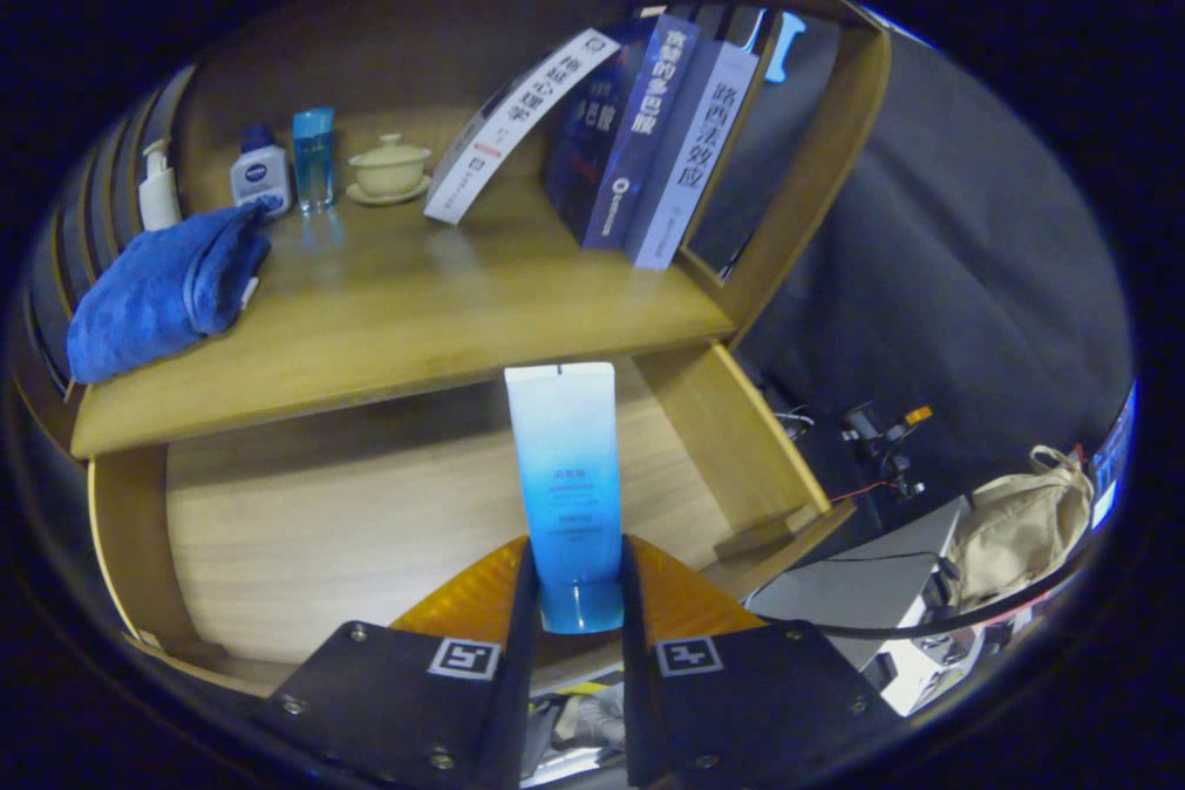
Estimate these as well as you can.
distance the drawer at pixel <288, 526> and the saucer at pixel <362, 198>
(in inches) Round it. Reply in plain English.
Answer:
About 14 inches apart.
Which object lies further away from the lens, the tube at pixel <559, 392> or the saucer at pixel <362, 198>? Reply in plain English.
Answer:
The saucer sits farther back.
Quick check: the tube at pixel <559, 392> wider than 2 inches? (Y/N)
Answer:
N.
